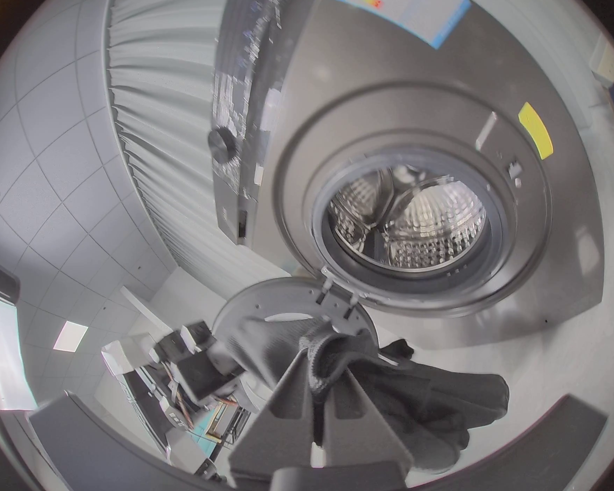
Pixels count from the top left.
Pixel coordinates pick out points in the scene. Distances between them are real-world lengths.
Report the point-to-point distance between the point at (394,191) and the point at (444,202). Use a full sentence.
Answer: In the real scene, the point at (394,191) and the point at (444,202) are separated by 15.3 centimeters, point to point.
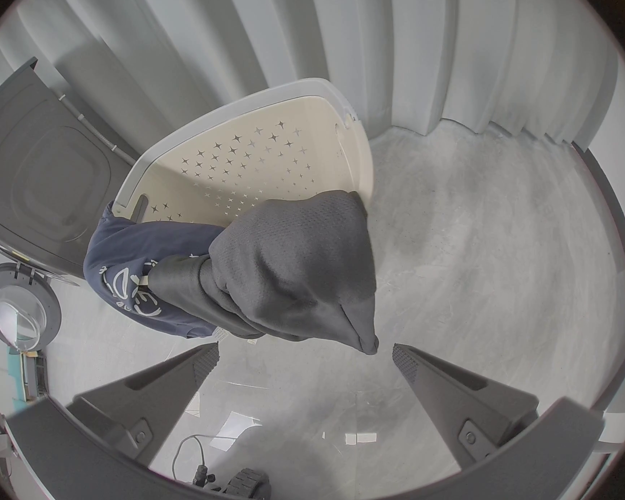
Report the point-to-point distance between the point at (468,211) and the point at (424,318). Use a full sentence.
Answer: In the real scene, the point at (468,211) and the point at (424,318) are separated by 34.2 centimeters, point to point.
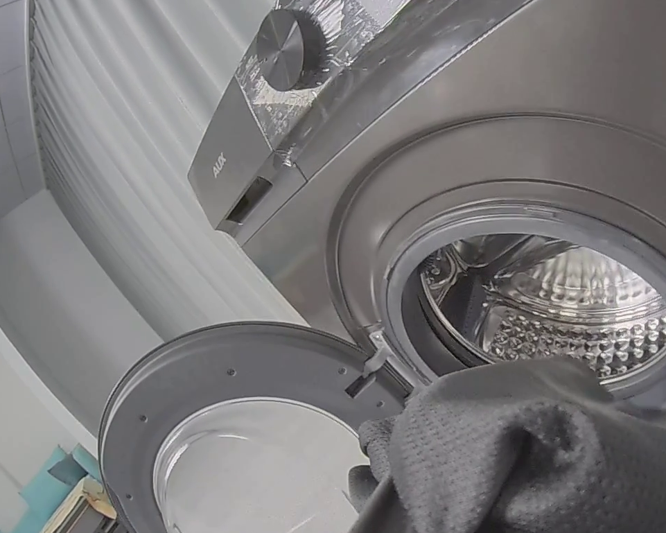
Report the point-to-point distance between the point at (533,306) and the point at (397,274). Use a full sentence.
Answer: In the real scene, the point at (533,306) and the point at (397,274) are separated by 37.9 centimeters, point to point.
